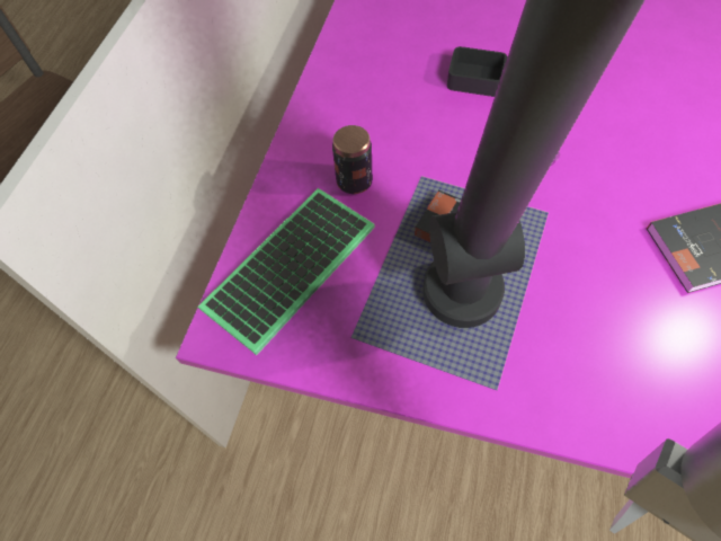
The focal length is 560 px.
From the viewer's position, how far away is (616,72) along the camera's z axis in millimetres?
1144

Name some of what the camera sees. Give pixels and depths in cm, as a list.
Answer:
- tray [475,68]: 116.1 cm
- jar [353,159]: 93.1 cm
- keyboard [285,271]: 92.6 cm

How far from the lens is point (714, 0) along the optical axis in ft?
4.074

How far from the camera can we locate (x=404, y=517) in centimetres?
147.1

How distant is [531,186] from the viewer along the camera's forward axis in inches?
22.18

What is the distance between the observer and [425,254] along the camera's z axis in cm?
95.0

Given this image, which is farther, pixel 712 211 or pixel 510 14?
pixel 510 14

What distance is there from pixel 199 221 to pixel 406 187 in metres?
0.425

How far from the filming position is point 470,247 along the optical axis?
0.711m

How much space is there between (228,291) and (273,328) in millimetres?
103

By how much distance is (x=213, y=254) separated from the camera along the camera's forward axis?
122.3 centimetres

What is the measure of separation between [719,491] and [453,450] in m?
1.288

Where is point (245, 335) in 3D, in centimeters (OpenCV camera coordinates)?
(-18.1, 10.2, 87.2)

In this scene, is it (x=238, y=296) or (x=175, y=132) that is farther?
(x=175, y=132)

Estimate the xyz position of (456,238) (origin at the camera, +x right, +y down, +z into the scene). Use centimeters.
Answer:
(12.6, -4.2, 72.6)

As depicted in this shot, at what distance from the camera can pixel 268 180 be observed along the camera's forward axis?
1041mm

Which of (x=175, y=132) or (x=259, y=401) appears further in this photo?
(x=259, y=401)

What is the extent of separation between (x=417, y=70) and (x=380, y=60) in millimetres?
85
